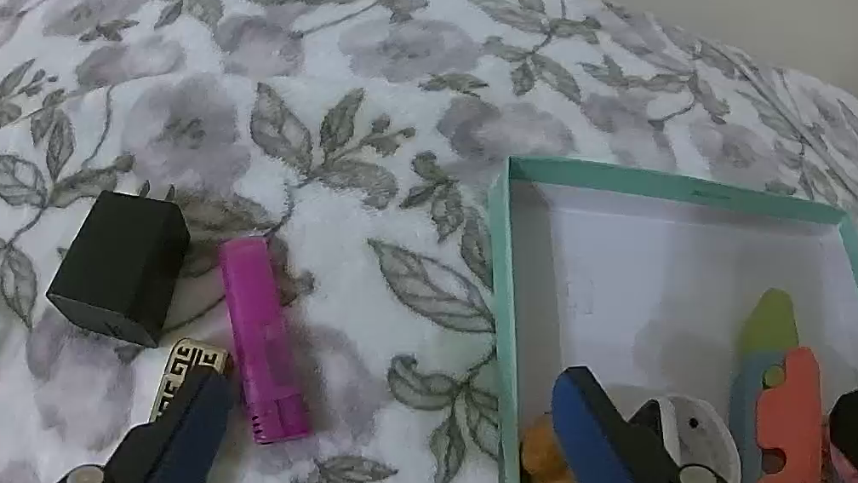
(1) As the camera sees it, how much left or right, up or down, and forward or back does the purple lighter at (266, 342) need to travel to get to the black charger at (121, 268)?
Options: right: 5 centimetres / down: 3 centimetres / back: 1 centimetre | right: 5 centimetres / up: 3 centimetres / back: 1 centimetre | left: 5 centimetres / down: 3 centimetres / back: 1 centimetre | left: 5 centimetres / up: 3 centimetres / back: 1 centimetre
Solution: left: 5 centimetres / up: 3 centimetres / back: 1 centimetre
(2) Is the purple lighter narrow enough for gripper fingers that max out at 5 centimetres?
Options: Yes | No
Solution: Yes
